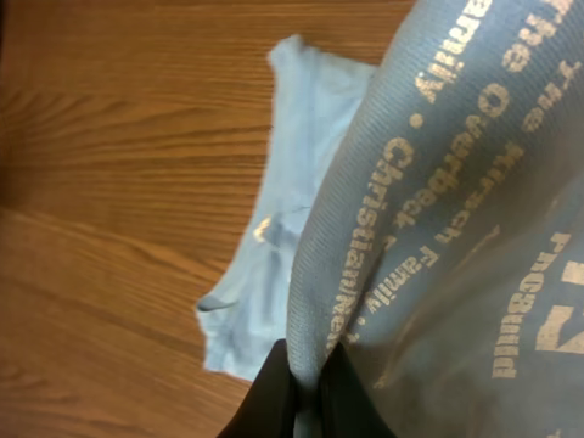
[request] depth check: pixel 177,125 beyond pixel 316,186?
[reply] yes
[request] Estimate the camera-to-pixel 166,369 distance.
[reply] roughly 13.5 in
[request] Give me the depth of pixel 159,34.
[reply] roughly 13.3 in
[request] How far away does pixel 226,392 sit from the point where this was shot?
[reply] roughly 12.5 in
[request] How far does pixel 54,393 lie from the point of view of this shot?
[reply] roughly 15.7 in
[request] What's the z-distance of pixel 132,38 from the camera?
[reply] roughly 13.8 in
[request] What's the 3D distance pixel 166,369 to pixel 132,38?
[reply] roughly 11.4 in
